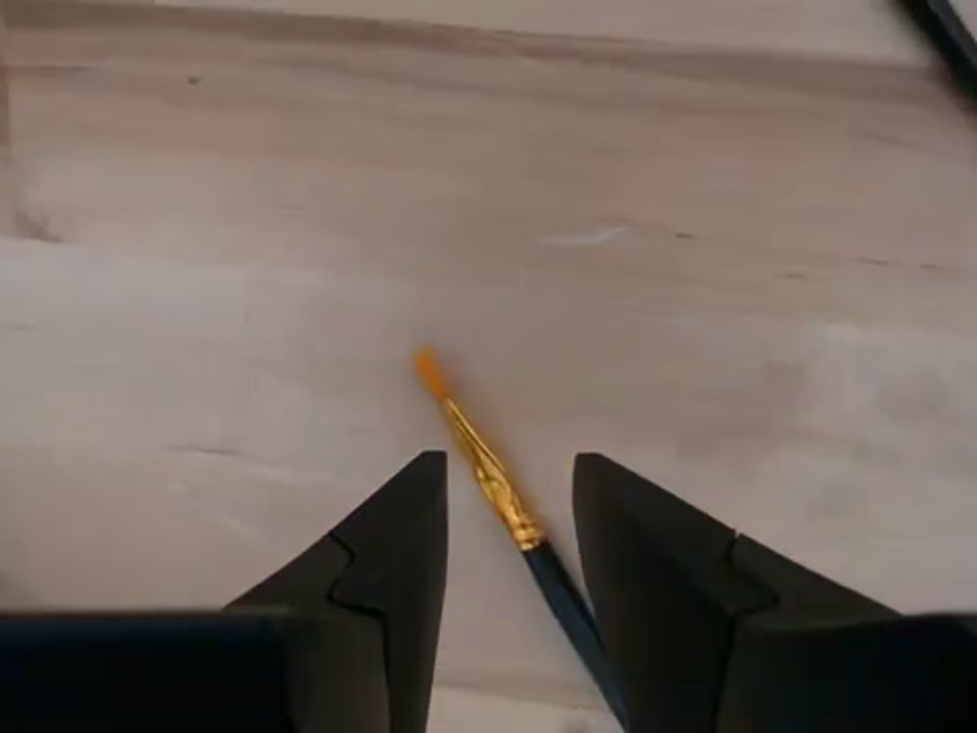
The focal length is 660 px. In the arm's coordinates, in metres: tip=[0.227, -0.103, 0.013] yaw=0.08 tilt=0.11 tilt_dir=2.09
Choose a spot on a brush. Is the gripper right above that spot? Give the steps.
Brush: at (499, 487)
Where the gripper would land: (509, 435)
Gap right in the image ≈ -0.002 m
Gap up in the image ≈ -0.011 m
Image right, in the arm's axes = (cos(yaw), sin(yaw)) = (cos(0.08), sin(0.08)) = (0.997, 0.080)
Image up, in the arm's axes = (-sin(yaw), cos(yaw)) = (-0.080, 0.997)
Move = gap right * image right + gap up * image up = -0.002 * (0.997, 0.080) + (-0.011) * (-0.080, 0.997) = (-0.001, -0.011) m
New position = tip + move = (0.227, -0.103) + (-0.001, -0.011) = (0.226, -0.114) m
Distance to move = sqrt((-0.001)^2 + (-0.011)^2) = 0.011 m
Lined up (within 0.02 m)? 0.011 < 0.02, so yes
